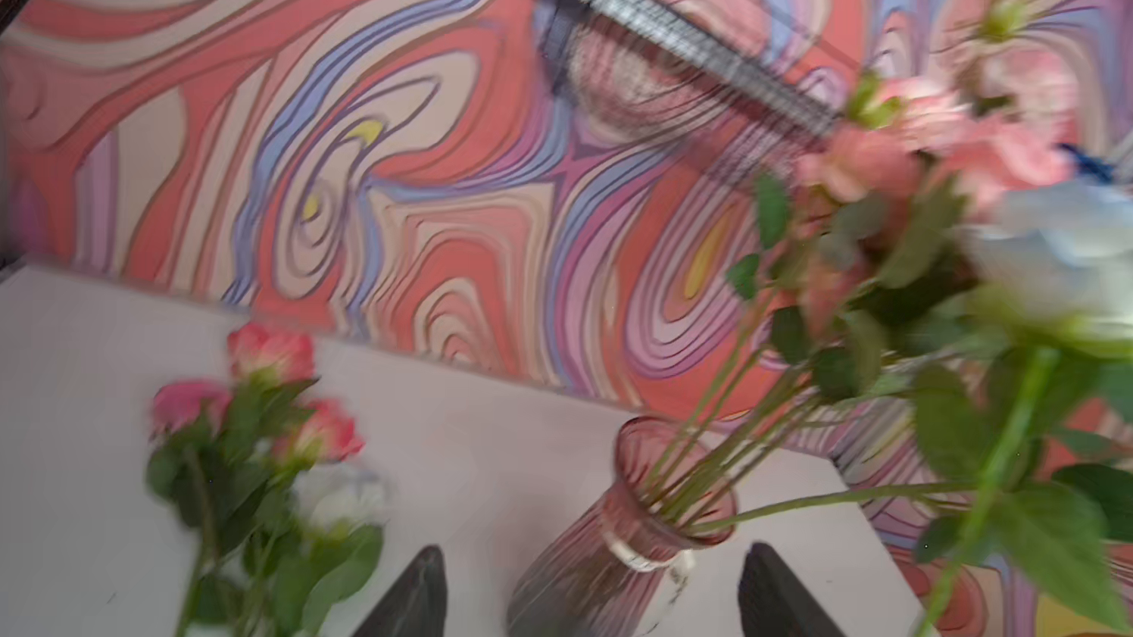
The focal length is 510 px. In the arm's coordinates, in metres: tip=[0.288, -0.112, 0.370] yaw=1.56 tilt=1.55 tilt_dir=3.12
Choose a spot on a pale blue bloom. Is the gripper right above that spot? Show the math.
Pale blue bloom: pixel (1092, 258)
Where the gripper would land: below the image
Gap right in the image ≈ 0.150 m
Gap up in the image ≈ 0.099 m
Image right, in the arm's axes = (cos(yaw), sin(yaw)) = (cos(1.56), sin(1.56)) = (0.011, 1.000)
Image up, in the arm's axes = (-sin(yaw), cos(yaw)) = (-1.000, 0.011)
Move = gap right × image right + gap up × image up = 0.150 × (0.011, 1.000) + 0.099 × (-1.000, 0.011) = (-0.097, 0.151) m
Target = tip + move = (0.288, -0.112) + (-0.097, 0.151) = (0.191, 0.039) m
Distance to move = √((-0.097)² + 0.151²) = 0.179 m
Lined up (within 0.02 m)? 0.179 ≥ 0.02, so no
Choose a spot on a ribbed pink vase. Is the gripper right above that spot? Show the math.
Ribbed pink vase: pixel (587, 589)
Where the gripper would land: below the image
Gap right in the image ≈ 0.125 m
Gap up in the image ≈ 0.177 m
Image right, in the arm's axes = (cos(yaw), sin(yaw)) = (cos(1.56), sin(1.56)) = (0.011, 1.000)
Image up, in the arm's axes = (-sin(yaw), cos(yaw)) = (-1.000, 0.011)
Move = gap right × image right + gap up × image up = 0.125 × (0.011, 1.000) + 0.177 × (-1.000, 0.011) = (-0.176, 0.127) m
Target = tip + move = (0.288, -0.112) + (-0.176, 0.127) = (0.112, 0.015) m
Distance to move = √((-0.176)² + 0.127²) = 0.217 m
Lined up (within 0.02 m)? 0.217 ≥ 0.02, so no
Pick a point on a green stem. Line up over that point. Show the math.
Green stem: pixel (1041, 362)
Where the gripper would land: below the image
Gap right in the image ≈ 0.180 m
Gap up in the image ≈ 0.107 m
Image right, in the arm's axes = (cos(yaw), sin(yaw)) = (cos(1.56), sin(1.56)) = (0.011, 1.000)
Image up, in the arm's axes = (-sin(yaw), cos(yaw)) = (-1.000, 0.011)
Move = gap right × image right + gap up × image up = 0.180 × (0.011, 1.000) + 0.107 × (-1.000, 0.011) = (-0.105, 0.181) m
Target = tip + move = (0.288, -0.112) + (-0.105, 0.181) = (0.183, 0.069) m
Distance to move = √((-0.105)² + 0.181²) = 0.209 m
Lined up to begin with (within 0.02 m)? 0.209 ≥ 0.02, so no
